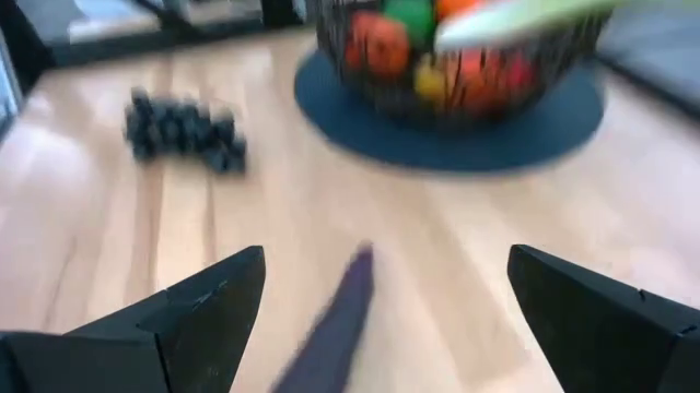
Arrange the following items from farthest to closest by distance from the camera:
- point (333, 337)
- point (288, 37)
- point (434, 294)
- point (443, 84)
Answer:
1. point (288, 37)
2. point (443, 84)
3. point (434, 294)
4. point (333, 337)

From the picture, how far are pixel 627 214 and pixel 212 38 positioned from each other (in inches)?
22.42

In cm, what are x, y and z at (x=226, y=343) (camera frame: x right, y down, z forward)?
(-2.9, 3.4, 8.2)

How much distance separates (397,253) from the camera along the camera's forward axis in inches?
10.81

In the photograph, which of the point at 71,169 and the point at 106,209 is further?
the point at 71,169

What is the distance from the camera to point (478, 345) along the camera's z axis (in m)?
0.225

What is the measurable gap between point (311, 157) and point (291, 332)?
0.579 ft

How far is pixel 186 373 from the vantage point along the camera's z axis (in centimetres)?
6.6

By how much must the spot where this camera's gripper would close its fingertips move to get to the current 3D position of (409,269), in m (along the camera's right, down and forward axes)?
(0.033, 0.035, 0.156)

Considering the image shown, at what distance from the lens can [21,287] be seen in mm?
268

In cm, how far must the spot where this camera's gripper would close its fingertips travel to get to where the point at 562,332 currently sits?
4.9

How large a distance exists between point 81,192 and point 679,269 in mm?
508

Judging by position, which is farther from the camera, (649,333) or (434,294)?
(434,294)

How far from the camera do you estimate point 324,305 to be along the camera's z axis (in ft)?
0.814

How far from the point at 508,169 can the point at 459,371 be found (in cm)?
19.3

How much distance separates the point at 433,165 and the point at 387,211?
7.1cm

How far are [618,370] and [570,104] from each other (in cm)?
40.1

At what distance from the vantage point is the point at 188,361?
0.067m

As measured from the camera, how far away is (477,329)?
9.12 inches

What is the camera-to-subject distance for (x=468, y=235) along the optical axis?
28.4cm

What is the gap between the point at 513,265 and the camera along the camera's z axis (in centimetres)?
10.5

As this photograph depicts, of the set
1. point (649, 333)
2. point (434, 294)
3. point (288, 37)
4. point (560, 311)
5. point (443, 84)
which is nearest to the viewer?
point (649, 333)

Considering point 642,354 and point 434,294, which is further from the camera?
point 434,294

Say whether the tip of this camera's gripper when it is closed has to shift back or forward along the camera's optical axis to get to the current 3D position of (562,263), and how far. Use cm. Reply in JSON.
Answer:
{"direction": "back", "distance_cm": 2.0}

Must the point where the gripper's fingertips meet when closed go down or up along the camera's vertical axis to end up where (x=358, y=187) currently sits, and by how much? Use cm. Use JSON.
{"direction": "up", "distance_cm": 2.8}

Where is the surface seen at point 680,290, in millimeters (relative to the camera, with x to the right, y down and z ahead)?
(229, 65, 243)

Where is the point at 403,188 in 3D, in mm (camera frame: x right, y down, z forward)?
(47, -9, 321)
